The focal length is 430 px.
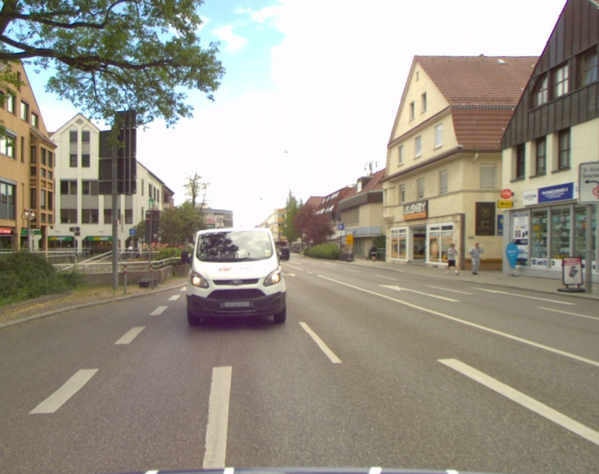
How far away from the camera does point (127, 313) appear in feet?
34.8

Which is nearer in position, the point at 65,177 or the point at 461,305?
the point at 461,305

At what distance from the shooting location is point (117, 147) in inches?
499

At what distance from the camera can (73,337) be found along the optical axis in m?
7.70

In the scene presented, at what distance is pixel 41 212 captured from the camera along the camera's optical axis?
30484 mm

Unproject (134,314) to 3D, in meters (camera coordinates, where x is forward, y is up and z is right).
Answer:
(10.37, -1.96, -4.21)

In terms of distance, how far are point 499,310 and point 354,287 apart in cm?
616

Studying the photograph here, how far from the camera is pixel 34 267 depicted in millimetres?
12379

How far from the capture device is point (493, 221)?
2792cm

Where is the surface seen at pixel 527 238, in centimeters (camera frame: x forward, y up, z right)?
(2245, -12, 1036)

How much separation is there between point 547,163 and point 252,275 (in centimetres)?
1806

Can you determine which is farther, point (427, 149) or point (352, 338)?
point (427, 149)

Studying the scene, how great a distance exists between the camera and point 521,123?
22587 millimetres

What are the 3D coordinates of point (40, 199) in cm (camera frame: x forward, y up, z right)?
(3045, 294, -1984)

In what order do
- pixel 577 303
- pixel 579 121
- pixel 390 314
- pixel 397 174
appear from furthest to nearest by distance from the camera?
pixel 397 174 > pixel 579 121 > pixel 577 303 > pixel 390 314

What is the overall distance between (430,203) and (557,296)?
1713cm

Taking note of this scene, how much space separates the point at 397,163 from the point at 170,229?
2243cm

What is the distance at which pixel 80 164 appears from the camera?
47.4m

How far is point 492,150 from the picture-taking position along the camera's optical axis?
2748 cm

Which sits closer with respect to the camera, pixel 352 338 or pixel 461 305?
pixel 352 338

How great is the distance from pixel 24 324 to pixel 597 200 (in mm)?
16151

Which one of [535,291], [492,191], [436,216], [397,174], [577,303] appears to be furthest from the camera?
[397,174]

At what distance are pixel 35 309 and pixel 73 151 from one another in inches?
1737
